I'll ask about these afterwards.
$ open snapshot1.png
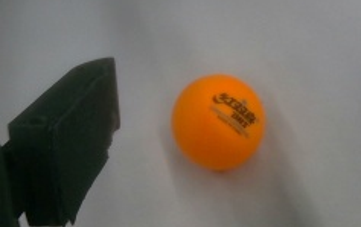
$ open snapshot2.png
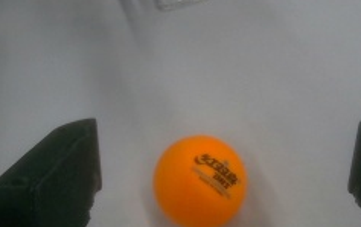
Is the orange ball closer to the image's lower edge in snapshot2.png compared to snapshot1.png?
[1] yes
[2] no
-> [1] yes
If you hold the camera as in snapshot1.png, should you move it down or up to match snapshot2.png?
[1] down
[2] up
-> [2] up
